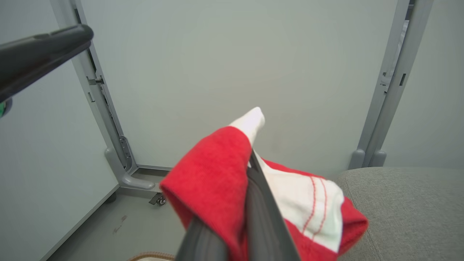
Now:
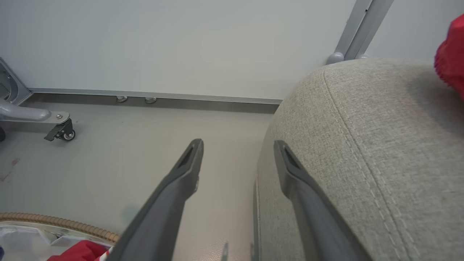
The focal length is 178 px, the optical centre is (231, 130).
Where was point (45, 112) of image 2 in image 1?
[152, 183]
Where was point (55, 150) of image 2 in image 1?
[151, 212]
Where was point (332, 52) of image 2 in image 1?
[355, 149]
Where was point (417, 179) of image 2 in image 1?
[384, 233]
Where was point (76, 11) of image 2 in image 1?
[188, 125]
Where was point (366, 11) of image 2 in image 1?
[374, 124]
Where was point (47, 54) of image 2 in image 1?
[160, 146]
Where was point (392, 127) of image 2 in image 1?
[375, 210]
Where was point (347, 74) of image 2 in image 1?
[356, 179]
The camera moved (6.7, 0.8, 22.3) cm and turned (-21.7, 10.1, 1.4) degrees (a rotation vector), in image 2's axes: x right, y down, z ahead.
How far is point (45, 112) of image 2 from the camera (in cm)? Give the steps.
In image 1: (152, 183)
Lens distortion: too large to triangulate
Depth by eye ≈ 47.8 cm
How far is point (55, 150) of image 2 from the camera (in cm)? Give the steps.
In image 1: (151, 212)
Lens distortion: too large to triangulate
Depth by eye ≈ 49.5 cm
